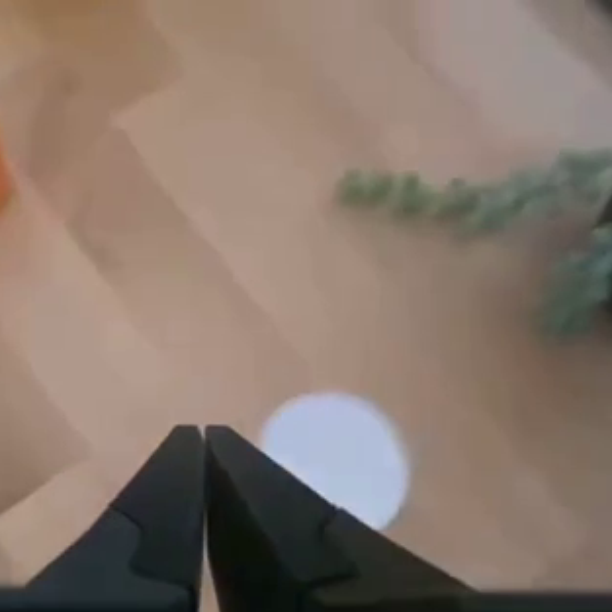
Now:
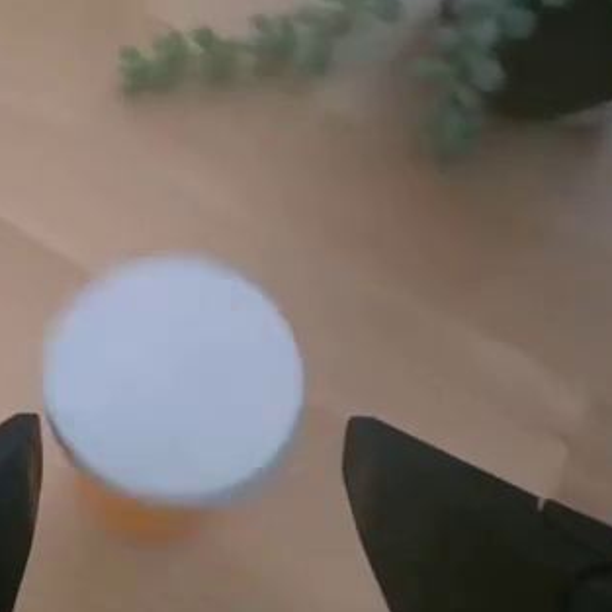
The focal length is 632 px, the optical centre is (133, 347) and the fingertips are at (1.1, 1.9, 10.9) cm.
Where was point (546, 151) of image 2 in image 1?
out of view
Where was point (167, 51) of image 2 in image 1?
[379, 182]
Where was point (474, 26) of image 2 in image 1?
out of view
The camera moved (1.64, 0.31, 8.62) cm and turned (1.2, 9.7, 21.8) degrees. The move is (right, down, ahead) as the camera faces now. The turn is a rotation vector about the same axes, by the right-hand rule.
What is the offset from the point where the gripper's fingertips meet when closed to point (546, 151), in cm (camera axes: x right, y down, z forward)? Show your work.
Match in image 1: out of view, so can't triangulate
Estimated depth ≈ 20.4 cm
Right of the camera ≈ 13.5 cm
Down from the camera ≈ -6.4 cm
From the fingertips = (right, down, depth) - fingertips = (13.5, -6.4, 20.4) - (1.1, 1.9, 10.9) = (12.4, -8.3, 9.5) cm
Between the fingers? no
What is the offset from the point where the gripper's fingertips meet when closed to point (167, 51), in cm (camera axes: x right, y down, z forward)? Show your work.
Match in image 1: (379, 182)
Lens distortion: small
Corrected for the turn = (379, 182) rotated by (-1.2, -9.7, -21.8) degrees = (192, 146)
Shift in y = 146 - 51 = 95 px
Pixels from centre = 146 - 347 = -201 px
Depth = (focal length * move down - pixels from centre * move ahead) / shift = (632 * 0.31 - (-201) * 8.62) / 95 = (195.92 - (-1732.62)) / 95 = 1928.54 / 95 = 20.3 cm
Right of the camera = (x - centre x) * depth / focal length = (167 - 133) * 20.3 / 632 = 1.1 cm
Down from the camera = (y - centre y) * depth / focal length = (51 - 347) * 20.3 / 632 = -9.5 cm
From the fingertips = (right, down, depth) - fingertips = (1.1, -9.5, 20.3) - (1.1, 1.9, 10.9) = (0.0, -11.4, 9.4) cm
Between the fingers? no
